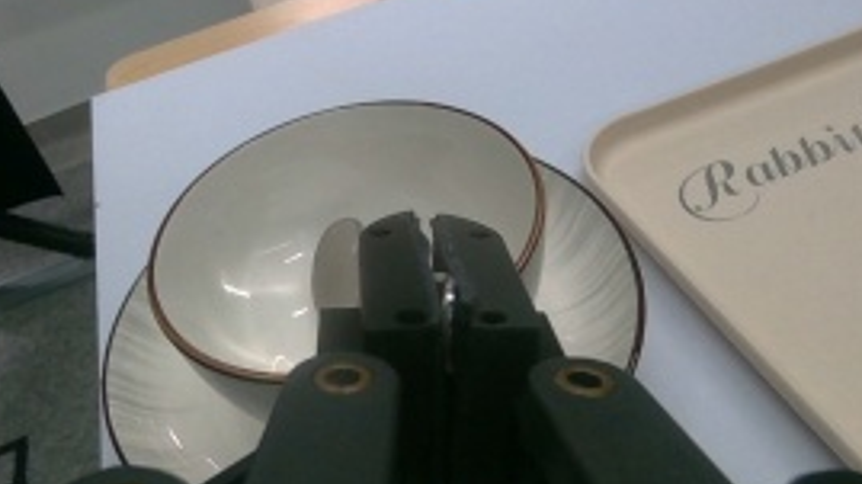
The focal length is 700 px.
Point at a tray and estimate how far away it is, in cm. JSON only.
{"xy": [834, 187], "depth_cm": 26.6}
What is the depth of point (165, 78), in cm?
44.6
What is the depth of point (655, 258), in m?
0.26
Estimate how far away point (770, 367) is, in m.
0.21
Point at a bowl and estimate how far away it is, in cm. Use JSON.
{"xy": [366, 161], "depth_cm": 23.9}
